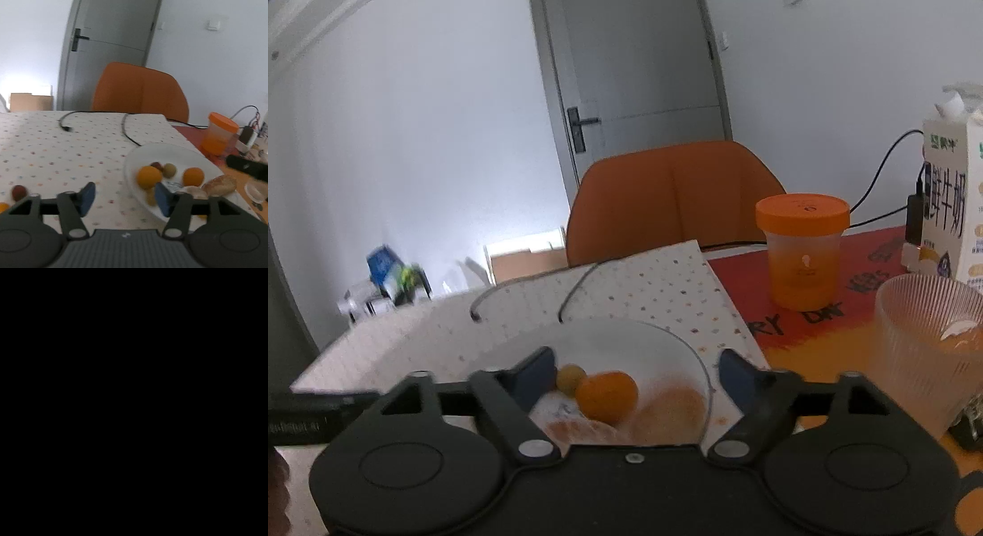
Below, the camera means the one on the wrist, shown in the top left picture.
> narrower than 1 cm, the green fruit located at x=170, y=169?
No.
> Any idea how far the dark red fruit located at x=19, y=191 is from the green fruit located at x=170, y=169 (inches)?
Approx. 9.8 in.
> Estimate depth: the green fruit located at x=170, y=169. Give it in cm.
Approx. 28.6 cm.
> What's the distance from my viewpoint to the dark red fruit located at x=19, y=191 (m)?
Approx. 0.180 m.
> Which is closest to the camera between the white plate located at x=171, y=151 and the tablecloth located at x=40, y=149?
The tablecloth.
